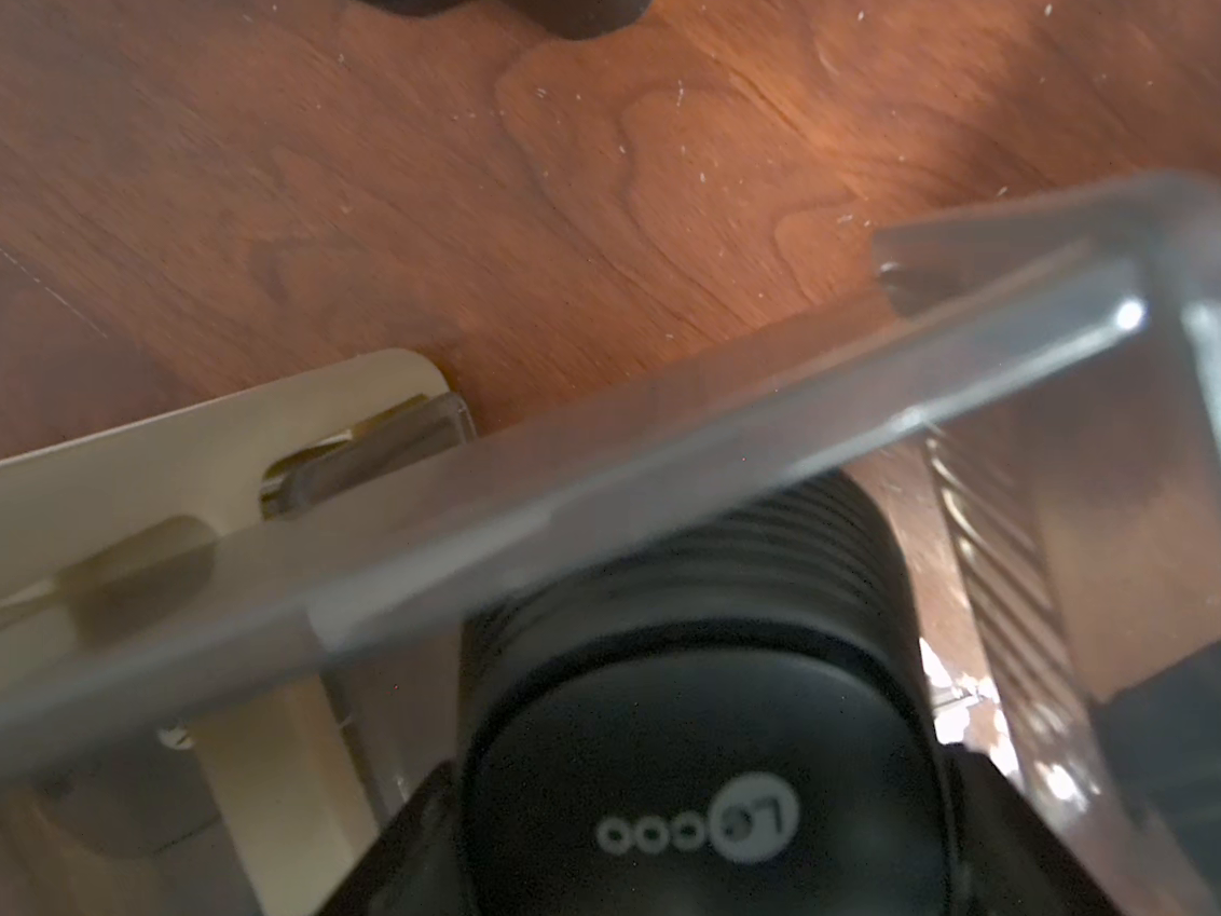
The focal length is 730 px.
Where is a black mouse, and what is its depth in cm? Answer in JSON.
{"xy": [694, 889], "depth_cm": 8.1}
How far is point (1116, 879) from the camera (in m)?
0.136
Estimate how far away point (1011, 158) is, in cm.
17.3
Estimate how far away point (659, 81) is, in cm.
17.5
